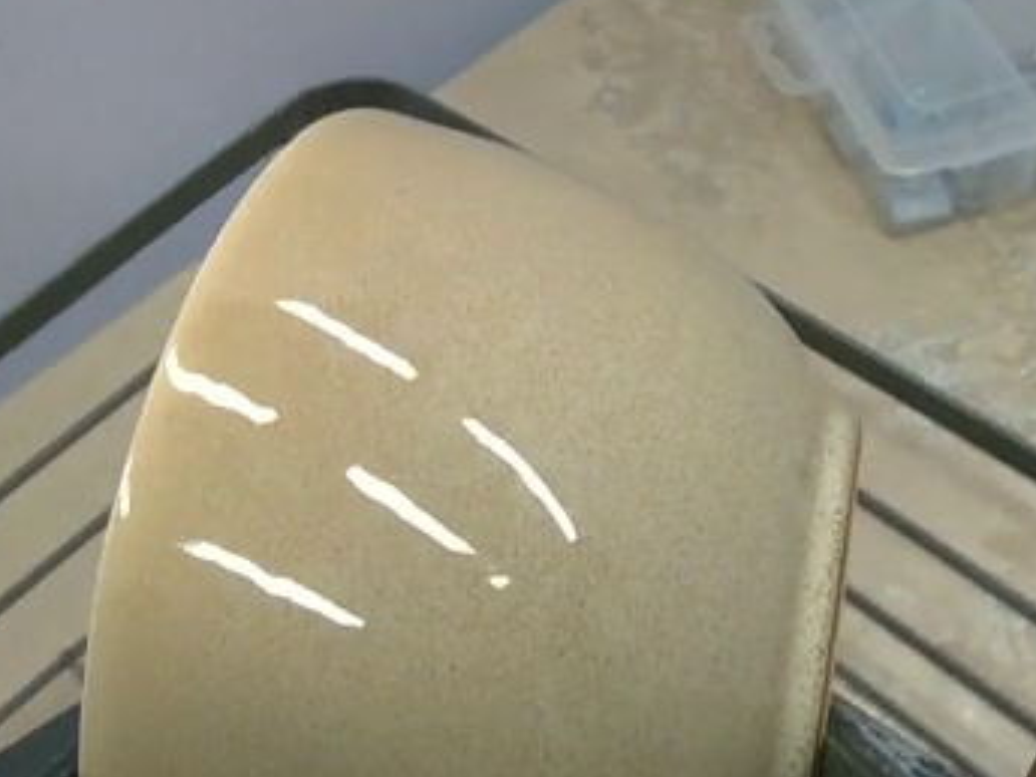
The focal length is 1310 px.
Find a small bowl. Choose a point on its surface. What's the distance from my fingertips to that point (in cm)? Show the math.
Where the fingertips would meet: pixel (469, 707), depth ≈ 14.6 cm
Small bowl: pixel (480, 534), depth ≈ 10.8 cm
Forward = object depth − fingertip depth = 10.8 − 14.6 = -3.8 cm
Right of the fingertips ≈ 0.1 cm
Down from the fingertips ≈ -2.4 cm
Distance = √(forward² + right² + down²) = √((-3.8)² + 0.1² + (-2.4)²) = 4.5 cm
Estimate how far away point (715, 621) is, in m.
0.114
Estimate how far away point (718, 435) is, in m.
0.120
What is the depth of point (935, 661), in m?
0.337
